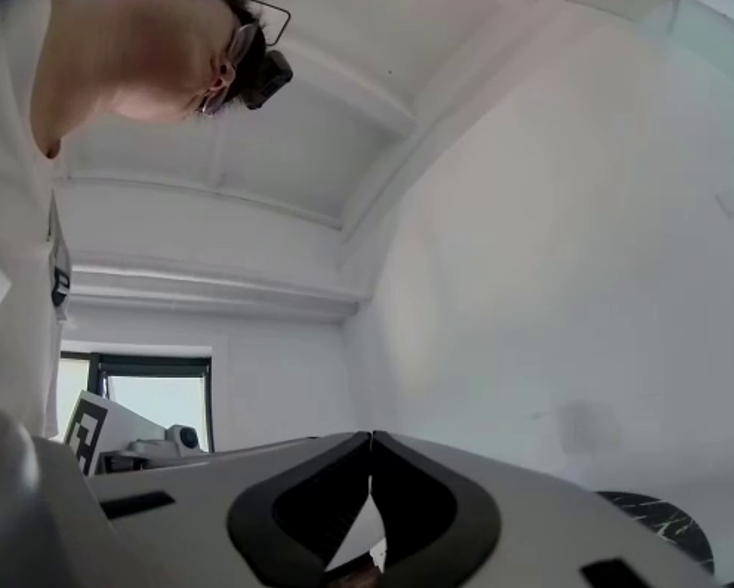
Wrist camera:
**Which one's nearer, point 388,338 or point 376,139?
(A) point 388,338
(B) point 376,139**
A

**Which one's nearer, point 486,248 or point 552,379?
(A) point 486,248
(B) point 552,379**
B

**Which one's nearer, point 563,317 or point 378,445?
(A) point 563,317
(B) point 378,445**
B

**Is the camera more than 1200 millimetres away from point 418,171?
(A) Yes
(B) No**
A

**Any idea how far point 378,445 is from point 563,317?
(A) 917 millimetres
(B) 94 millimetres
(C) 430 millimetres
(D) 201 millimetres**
A

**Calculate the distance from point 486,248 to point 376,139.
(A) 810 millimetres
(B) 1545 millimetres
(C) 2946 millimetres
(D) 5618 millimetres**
B

